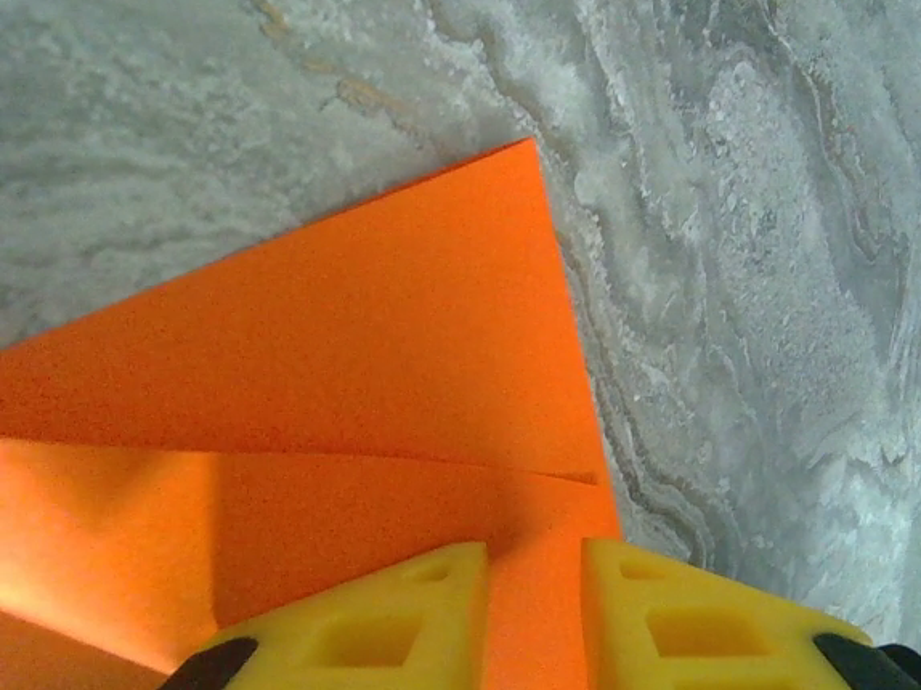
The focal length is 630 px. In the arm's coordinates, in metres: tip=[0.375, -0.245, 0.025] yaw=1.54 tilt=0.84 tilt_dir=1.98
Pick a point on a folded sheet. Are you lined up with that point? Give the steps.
Folded sheet: pixel (355, 355)
Going straight down, the gripper lands at: (504, 562)
Error right in the picture ≈ -0.024 m
Error up in the picture ≈ 0.035 m
Picture right, in the arm's axes = (cos(yaw), sin(yaw)) = (cos(1.54), sin(1.54)) = (0.031, 1.000)
Picture up, in the arm's axes = (-sin(yaw), cos(yaw)) = (-1.000, 0.031)
Move = error right * picture right + error up * picture up = -0.024 * (0.031, 1.000) + 0.035 * (-1.000, 0.031) = (-0.036, -0.023) m
Goal = tip + move = (0.375, -0.245) + (-0.036, -0.023) = (0.339, -0.268) m
Distance to move = sqrt((-0.036)^2 + (-0.023)^2) = 0.043 m
Lined up (within 0.02 m)? 0.043 >= 0.02, so no
